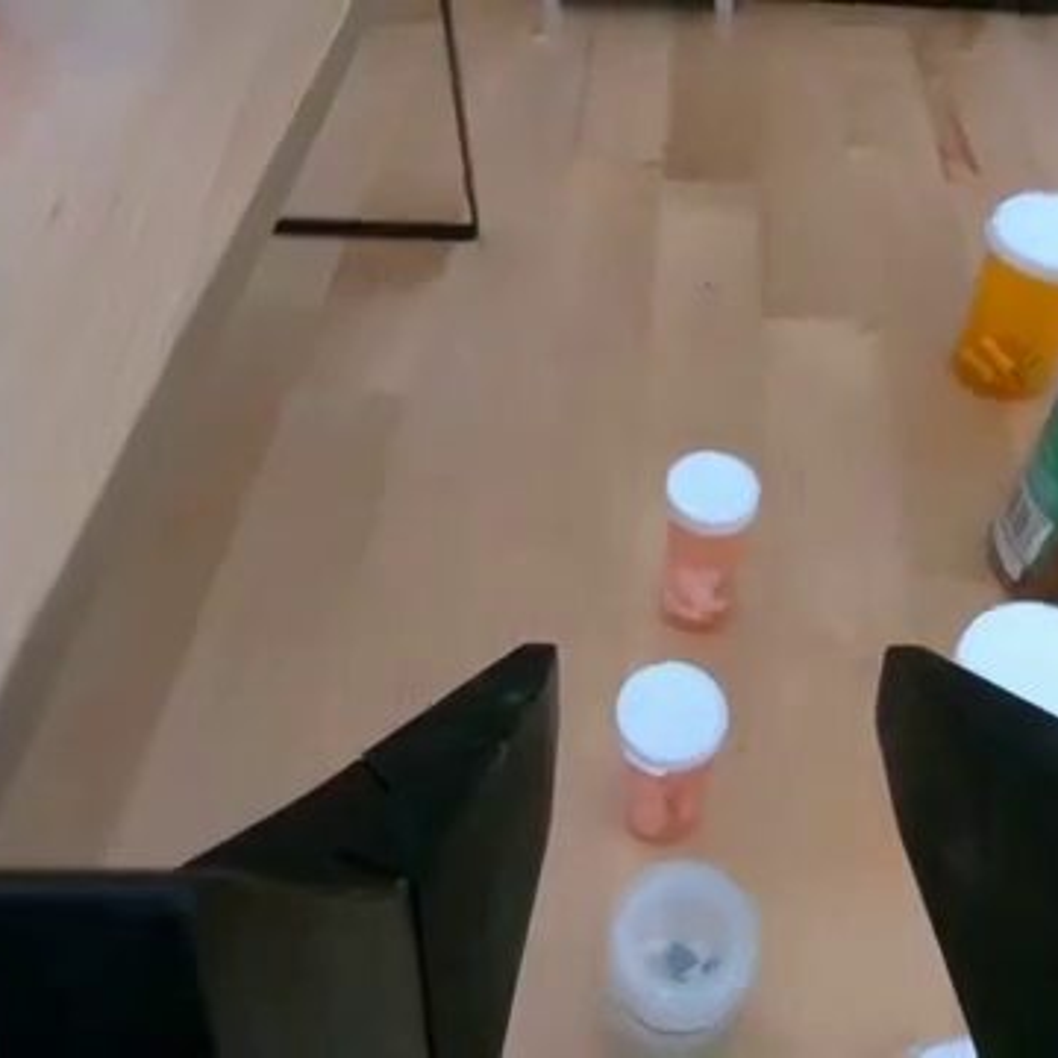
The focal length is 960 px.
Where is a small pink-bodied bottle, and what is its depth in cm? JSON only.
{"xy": [668, 706], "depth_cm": 23.2}
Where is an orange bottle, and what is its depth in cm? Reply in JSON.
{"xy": [1053, 236], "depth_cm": 34.8}
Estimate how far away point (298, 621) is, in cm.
31.8
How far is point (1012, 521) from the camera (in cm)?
32.1
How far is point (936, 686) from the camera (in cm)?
9.3
